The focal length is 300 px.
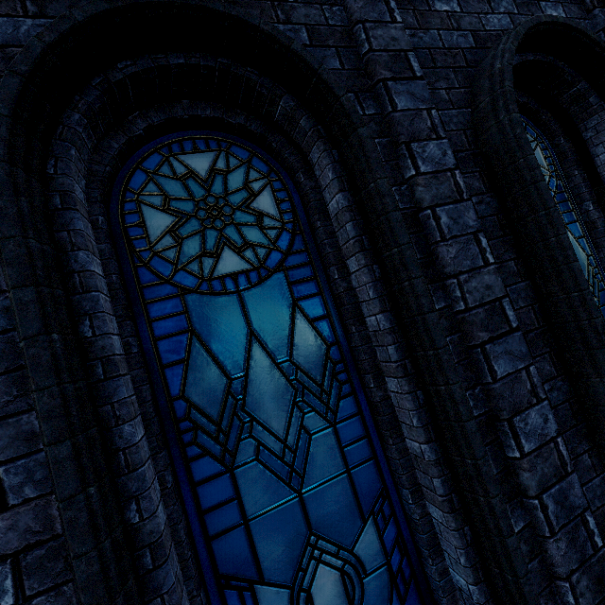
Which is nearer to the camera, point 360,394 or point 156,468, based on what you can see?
point 156,468

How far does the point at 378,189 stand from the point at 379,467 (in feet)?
6.03

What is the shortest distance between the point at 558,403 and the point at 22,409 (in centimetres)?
314

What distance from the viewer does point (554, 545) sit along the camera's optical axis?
1.85 metres

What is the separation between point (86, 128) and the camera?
158cm

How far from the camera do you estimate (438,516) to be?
1797mm

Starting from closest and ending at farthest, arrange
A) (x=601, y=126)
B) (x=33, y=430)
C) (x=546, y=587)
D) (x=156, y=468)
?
(x=33, y=430)
(x=156, y=468)
(x=546, y=587)
(x=601, y=126)

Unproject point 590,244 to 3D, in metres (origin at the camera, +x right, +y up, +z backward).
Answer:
(3.01, 0.61, -3.17)

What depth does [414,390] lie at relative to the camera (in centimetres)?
178

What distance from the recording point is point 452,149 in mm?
2295

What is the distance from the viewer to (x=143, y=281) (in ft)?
6.23

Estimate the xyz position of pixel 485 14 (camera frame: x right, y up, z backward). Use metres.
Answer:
(1.64, 2.58, -2.71)

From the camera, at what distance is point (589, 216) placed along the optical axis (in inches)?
124

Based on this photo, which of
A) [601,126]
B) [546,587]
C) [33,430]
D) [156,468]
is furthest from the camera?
[601,126]

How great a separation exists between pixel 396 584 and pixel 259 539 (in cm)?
100

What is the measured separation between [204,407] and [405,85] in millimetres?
2614

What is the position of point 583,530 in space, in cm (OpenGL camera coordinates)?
(179, -145, -193)

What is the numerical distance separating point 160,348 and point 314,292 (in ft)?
3.55

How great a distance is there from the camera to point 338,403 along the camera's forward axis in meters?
2.11

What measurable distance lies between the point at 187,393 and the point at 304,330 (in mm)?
855

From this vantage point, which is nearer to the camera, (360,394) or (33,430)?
(33,430)

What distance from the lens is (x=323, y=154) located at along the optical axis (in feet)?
6.28

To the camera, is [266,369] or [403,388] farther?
[266,369]
